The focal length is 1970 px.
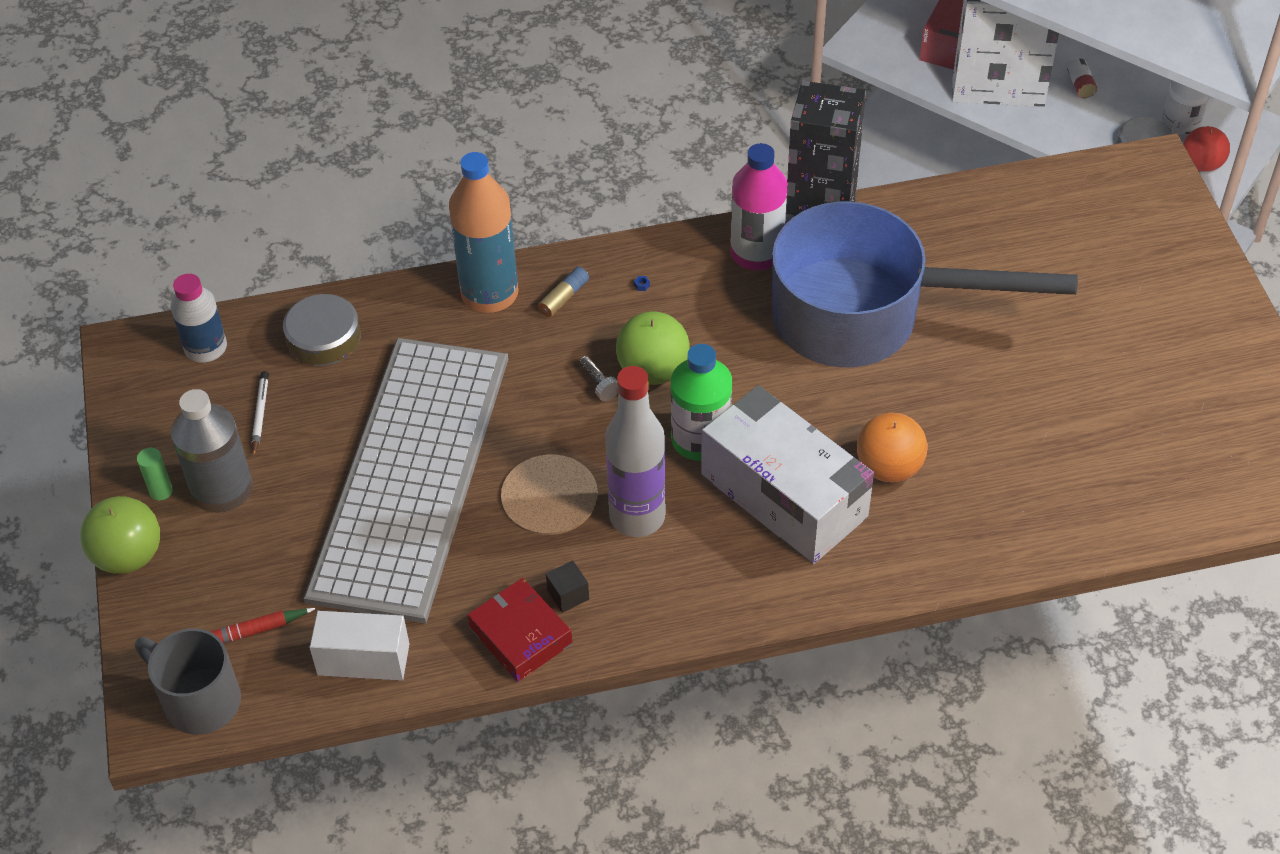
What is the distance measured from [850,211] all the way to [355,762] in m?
1.13

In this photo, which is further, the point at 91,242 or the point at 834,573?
the point at 91,242

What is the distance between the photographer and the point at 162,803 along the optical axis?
2.79 m

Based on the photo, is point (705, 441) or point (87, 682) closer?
point (705, 441)

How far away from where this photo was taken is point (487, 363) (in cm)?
221.6

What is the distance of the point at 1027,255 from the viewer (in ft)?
7.62

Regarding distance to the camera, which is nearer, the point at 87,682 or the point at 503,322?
the point at 503,322

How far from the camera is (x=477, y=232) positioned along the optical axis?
2.18m

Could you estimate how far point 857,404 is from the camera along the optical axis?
2.19 meters

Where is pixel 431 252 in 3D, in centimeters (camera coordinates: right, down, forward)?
(-36.3, -30.3, 342.7)

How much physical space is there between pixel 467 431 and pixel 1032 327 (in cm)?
65.6

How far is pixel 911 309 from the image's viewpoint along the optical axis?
86.55 inches

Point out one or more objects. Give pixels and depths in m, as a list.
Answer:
- box [786, 473]: 2.034 m
- keyboard [408, 481]: 2.118 m

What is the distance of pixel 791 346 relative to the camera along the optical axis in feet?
7.35

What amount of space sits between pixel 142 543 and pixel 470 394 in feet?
1.29

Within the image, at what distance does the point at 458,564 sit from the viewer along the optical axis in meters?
2.07

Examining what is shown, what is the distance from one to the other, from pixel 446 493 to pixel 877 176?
1610 mm

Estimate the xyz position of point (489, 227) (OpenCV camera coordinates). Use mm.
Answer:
(-166, -220, 2174)
